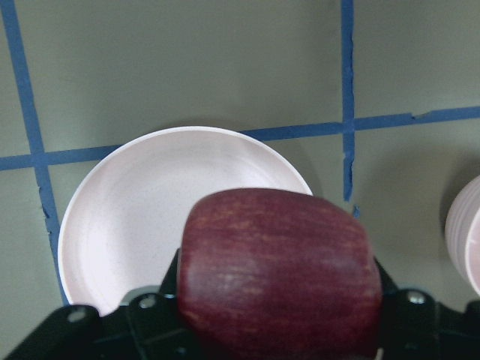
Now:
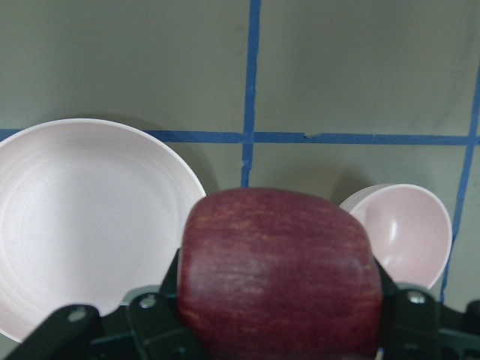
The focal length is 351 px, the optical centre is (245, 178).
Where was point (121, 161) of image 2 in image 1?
[218, 167]
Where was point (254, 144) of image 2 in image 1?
[356, 132]
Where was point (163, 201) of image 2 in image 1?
hidden
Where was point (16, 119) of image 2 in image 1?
[109, 135]
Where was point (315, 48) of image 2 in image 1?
[418, 14]
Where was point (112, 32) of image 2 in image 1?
[196, 30]
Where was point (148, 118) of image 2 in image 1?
[240, 118]
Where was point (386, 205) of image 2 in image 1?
out of view
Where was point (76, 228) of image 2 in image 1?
[177, 240]
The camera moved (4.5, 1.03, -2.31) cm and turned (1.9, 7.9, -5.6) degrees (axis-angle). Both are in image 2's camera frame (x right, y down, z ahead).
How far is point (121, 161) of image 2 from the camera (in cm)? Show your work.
Same point in image 1: (218, 167)
Lens distortion: small
Without the rotation = (218, 167) rotated by (-1.9, -7.9, 5.6) degrees = (169, 174)
Shift in x = 169 - 121 = 48 px
Pixels from centre = 169 - 245 = -76 px
Depth = (focal length · move right - pixels from centre · move ahead) / shift = (351 · 4.5 - (-76) · (-2.31)) / 48 = (1579.5 - 175.56) / 48 = 1403.94 / 48 = 29.2 cm
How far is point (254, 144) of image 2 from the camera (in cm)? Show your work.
Same point in image 1: (356, 132)
Lens distortion: small
Without the rotation = (356, 132) rotated by (-1.9, -7.9, 5.6) degrees = (308, 153)
Shift in x = 308 - 254 = 54 px
Pixels from centre = 308 - 245 = 63 px
Depth = (focal length · move right - pixels from centre · move ahead) / shift = (351 · 4.5 - 63 · (-2.31)) / 54 = (1579.5 - (-145.53)) / 54 = 1725.03 / 54 = 31.9 cm
